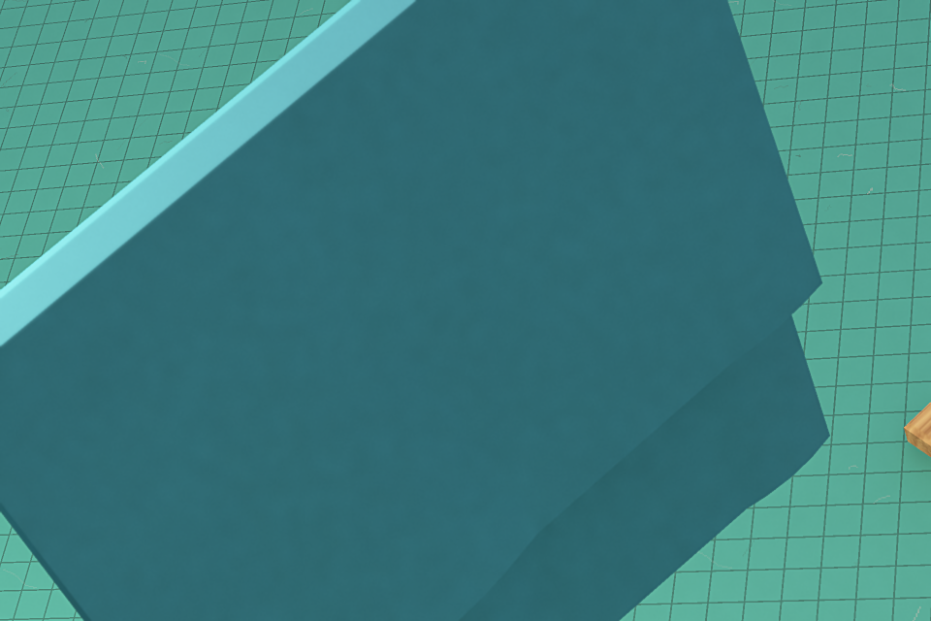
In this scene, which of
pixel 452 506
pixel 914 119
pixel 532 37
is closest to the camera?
pixel 532 37

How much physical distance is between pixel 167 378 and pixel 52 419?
25 mm

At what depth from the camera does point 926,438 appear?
844 millimetres

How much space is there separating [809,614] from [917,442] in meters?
0.070

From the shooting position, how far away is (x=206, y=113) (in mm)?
1064

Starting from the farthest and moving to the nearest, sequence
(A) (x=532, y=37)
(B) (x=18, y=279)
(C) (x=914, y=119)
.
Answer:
(C) (x=914, y=119) > (A) (x=532, y=37) > (B) (x=18, y=279)

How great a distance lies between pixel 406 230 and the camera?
1.695 ft

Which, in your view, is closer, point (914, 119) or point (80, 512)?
point (80, 512)

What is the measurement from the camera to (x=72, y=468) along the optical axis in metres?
0.490

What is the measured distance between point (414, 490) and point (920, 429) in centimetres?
33.3

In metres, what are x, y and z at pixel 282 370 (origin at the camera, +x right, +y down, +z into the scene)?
(-0.037, 0.012, 0.512)

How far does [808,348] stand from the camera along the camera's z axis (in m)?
0.895

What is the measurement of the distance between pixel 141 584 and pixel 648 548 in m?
0.180

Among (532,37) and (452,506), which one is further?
(452,506)

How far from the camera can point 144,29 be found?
3.637ft

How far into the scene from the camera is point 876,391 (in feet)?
2.872

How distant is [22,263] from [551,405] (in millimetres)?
510

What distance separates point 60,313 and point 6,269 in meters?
0.582

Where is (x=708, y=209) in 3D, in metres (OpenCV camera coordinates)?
(0.054, -0.023, 0.573)

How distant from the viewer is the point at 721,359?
0.603 metres

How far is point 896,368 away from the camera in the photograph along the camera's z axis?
0.879 metres

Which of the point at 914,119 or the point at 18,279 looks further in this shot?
the point at 914,119

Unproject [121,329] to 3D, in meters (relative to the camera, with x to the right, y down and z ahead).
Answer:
(-0.065, 0.004, 0.481)
